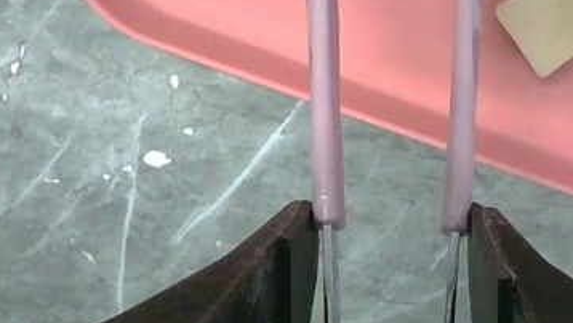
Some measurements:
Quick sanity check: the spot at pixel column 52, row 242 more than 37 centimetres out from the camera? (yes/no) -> No
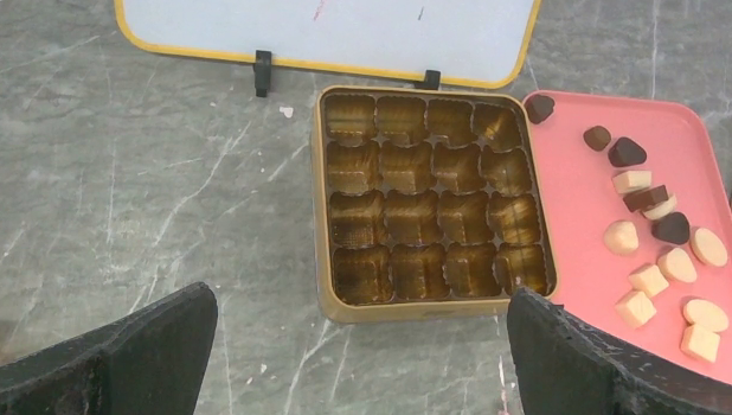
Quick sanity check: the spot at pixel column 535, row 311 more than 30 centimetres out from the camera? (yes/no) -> No
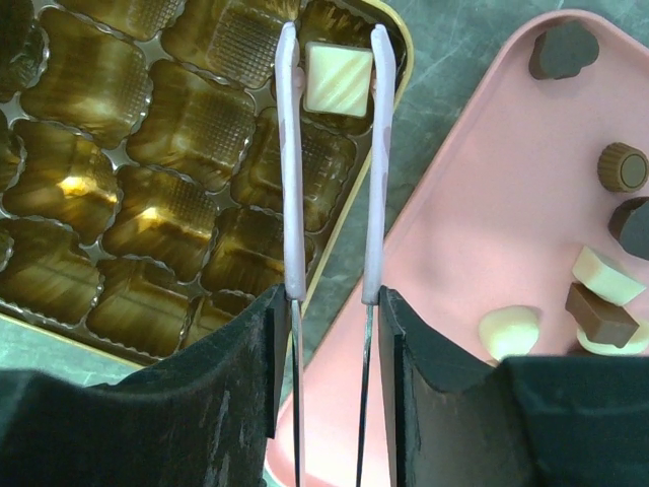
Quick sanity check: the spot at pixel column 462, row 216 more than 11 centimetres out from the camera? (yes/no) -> Yes
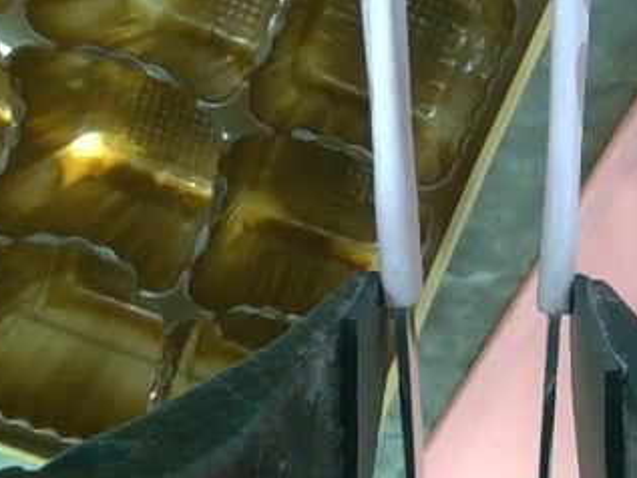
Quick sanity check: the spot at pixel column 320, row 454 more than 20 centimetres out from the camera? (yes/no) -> No
